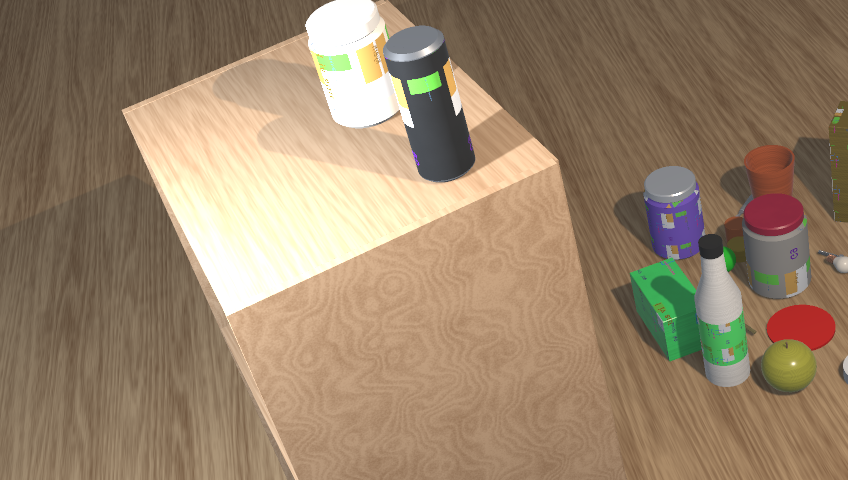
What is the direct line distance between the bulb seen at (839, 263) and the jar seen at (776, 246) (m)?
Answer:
0.13 m
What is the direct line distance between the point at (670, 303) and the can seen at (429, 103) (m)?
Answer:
0.80 m
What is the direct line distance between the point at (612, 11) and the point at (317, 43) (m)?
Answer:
1.52 m
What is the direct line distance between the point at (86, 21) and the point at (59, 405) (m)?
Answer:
1.40 m
